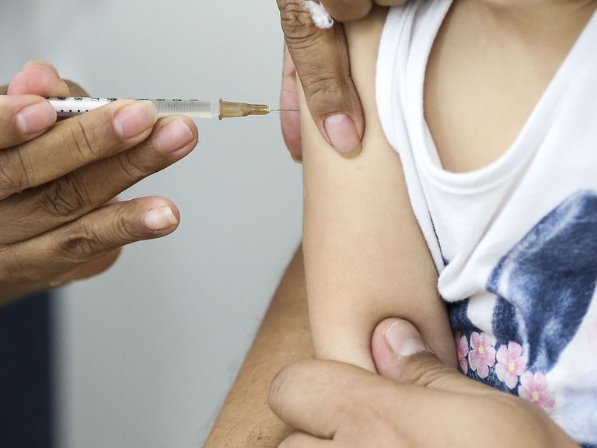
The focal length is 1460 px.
The estimated depth of the syringe barrel at x=161, y=104 from the camera is 22.0 inches.
